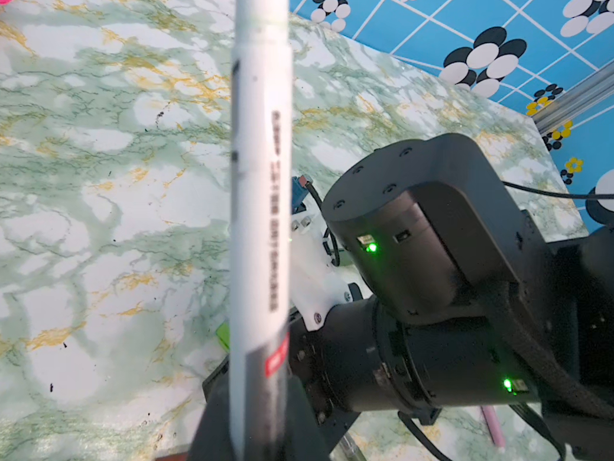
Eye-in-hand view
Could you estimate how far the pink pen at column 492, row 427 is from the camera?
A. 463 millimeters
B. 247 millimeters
A

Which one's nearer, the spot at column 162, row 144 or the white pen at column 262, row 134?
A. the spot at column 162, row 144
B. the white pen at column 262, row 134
B

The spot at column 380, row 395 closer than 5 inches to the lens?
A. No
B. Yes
A

